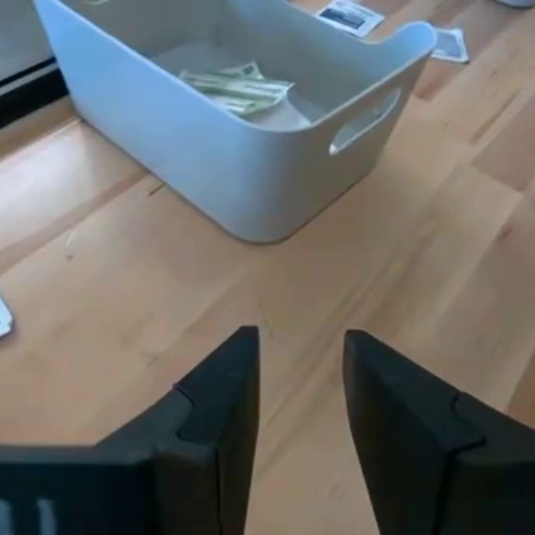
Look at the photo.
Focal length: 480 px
Question: Lateral shift needed to align the end effector with the thin white packet at (449,45)? Measure in cm.
Answer: 14.5 to the right

Question: What's the planar correction from the current tool axis to the bin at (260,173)? Measure in cm.
Answer: 1.3 to the left / 2.4 up

Question: Along the tool's pointing axis, how far past the tip is the bin? Measure in cm. Number only.
Answer: 11.6

